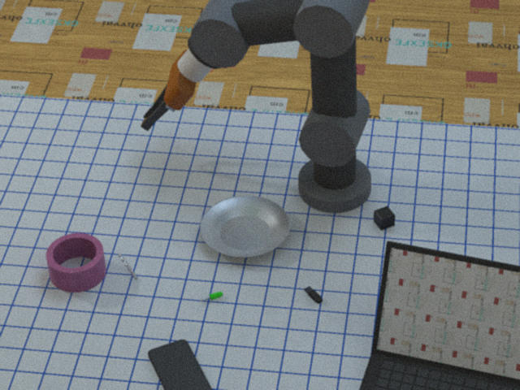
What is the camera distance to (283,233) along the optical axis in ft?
7.885

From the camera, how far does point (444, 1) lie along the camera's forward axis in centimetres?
403.6

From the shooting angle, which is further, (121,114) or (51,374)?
(121,114)

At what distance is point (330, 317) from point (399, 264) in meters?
0.191

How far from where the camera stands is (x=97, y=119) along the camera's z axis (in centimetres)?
269.6

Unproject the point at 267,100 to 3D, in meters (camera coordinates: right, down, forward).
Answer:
(0.021, -0.258, 3.704)

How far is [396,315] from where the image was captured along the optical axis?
7.108 ft

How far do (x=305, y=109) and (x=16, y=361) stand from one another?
1619mm

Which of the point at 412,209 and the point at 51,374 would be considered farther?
the point at 412,209

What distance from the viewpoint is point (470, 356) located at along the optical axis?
214.7 cm

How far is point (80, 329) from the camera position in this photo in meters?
2.272

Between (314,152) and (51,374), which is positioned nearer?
(51,374)

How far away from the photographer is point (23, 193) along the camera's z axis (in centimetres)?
253.4

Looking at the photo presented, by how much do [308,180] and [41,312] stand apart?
0.542 metres

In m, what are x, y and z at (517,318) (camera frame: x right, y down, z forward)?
(0.401, 0.193, 2.110)

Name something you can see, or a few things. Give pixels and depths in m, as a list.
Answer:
- cube (383, 218): 2.411 m
- plate (244, 226): 2.442 m

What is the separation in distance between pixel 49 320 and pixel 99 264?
12.8 cm

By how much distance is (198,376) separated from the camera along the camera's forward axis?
217.5 centimetres
